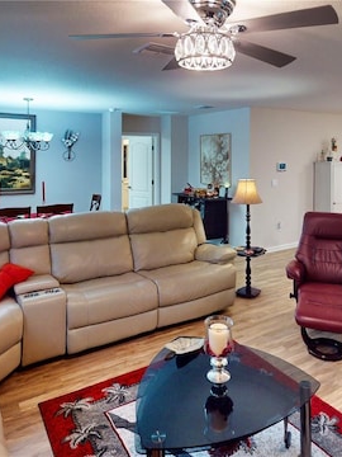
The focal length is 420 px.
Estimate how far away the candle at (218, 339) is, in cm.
222.5
